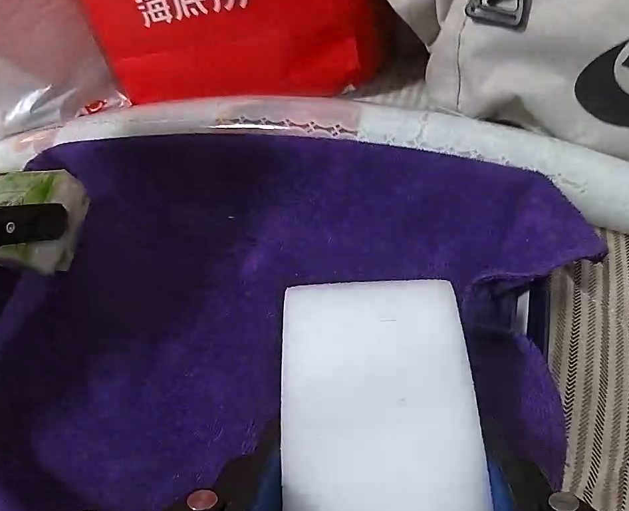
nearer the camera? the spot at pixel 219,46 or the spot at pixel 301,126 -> The spot at pixel 301,126 is in front.
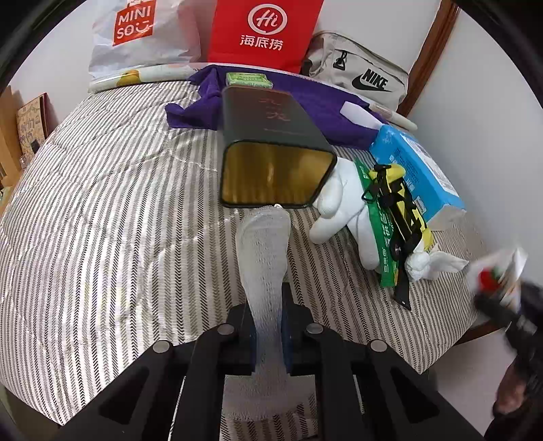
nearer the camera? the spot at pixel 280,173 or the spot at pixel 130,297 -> The spot at pixel 130,297 is in front.
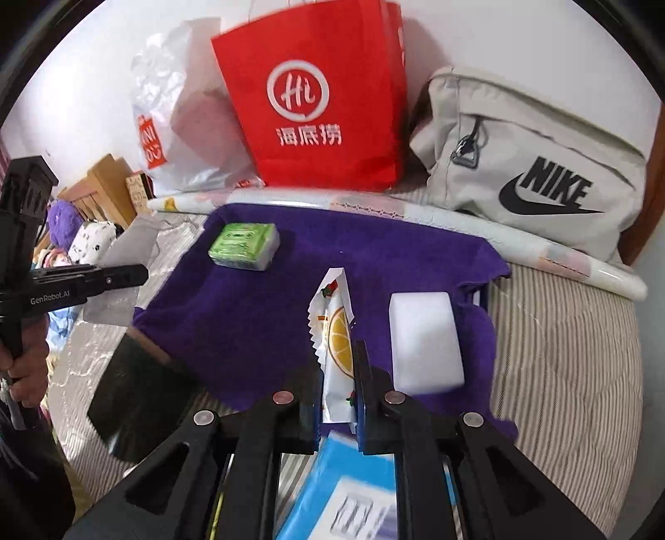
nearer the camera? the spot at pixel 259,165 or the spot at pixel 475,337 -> The spot at pixel 475,337 is in front.
